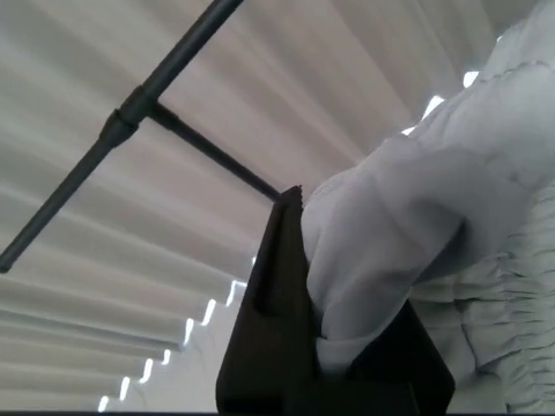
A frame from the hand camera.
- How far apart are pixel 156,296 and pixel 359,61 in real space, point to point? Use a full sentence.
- A straight line from pixel 156,296 to pixel 359,61 would be 50.2 in long.
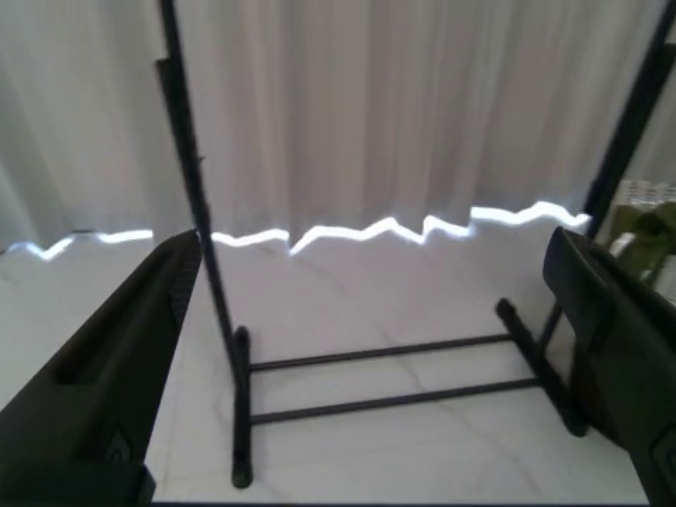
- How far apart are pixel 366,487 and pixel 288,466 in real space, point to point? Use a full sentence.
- A straight line from pixel 366,487 to pixel 288,466 would be 6.5 in long.
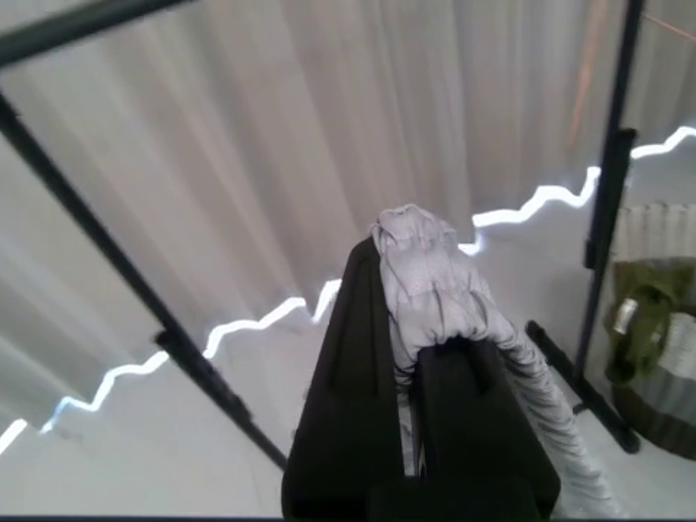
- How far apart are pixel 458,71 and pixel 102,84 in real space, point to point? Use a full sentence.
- A straight line from pixel 458,71 to pixel 102,84 would be 35.0 in long.
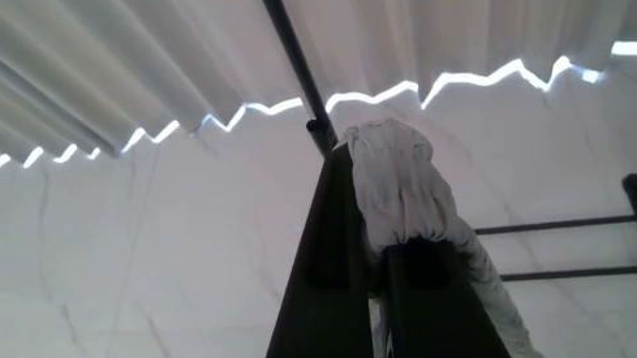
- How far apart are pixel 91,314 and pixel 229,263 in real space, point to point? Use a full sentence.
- A straight line from pixel 91,314 to pixel 229,263 would be 21.3 in long.
